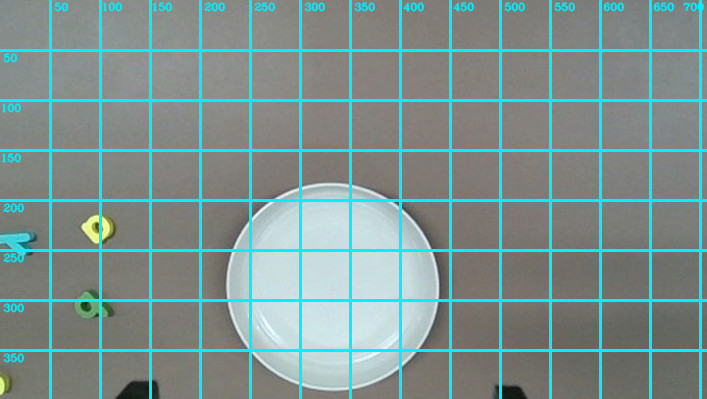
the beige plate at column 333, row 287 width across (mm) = 201
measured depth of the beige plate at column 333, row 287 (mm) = 547
